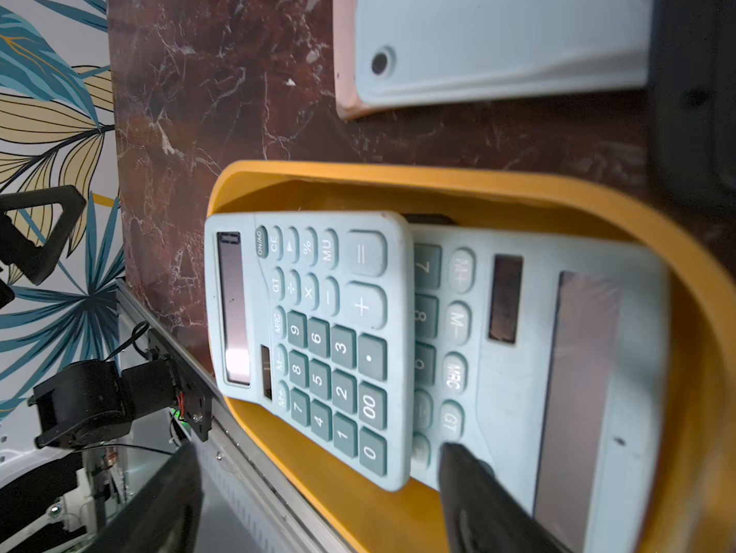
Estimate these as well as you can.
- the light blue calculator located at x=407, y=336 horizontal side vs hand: Right.
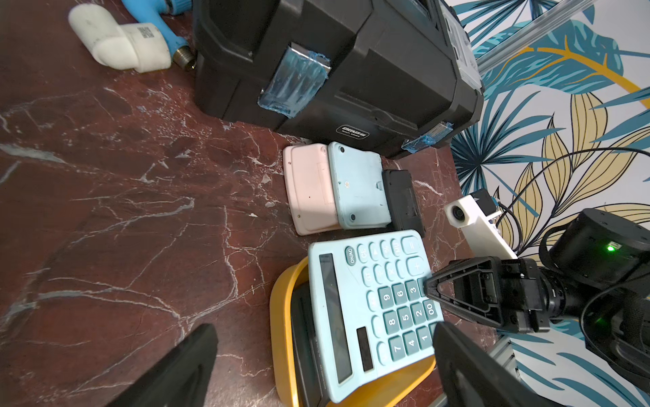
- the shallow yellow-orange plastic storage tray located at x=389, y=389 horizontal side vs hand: Right.
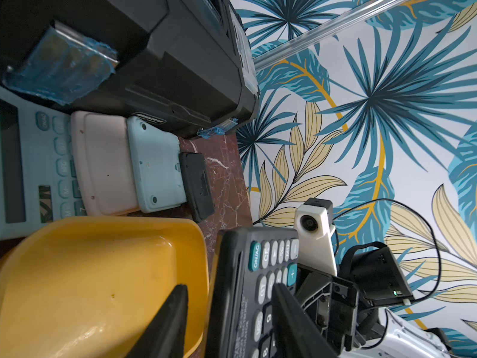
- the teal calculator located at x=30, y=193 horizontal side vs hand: Left.
